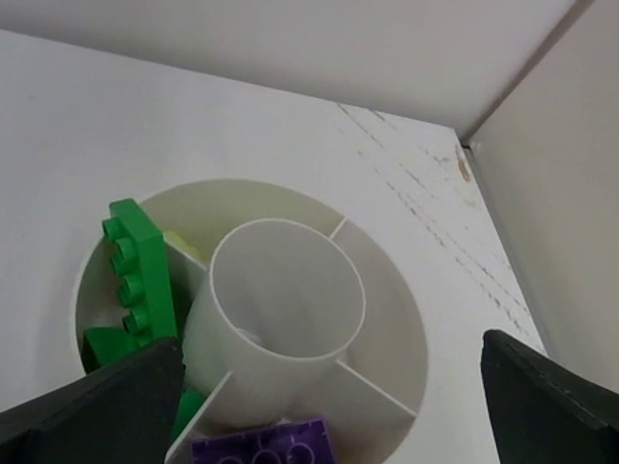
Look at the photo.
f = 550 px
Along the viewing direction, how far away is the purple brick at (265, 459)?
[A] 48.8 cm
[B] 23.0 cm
B

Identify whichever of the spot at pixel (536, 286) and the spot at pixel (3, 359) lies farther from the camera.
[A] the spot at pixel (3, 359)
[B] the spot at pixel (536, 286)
B

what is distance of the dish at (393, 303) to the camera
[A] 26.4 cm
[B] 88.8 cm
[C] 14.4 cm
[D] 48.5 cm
A

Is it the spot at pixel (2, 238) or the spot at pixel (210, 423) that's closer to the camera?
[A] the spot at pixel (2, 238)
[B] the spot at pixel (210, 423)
B

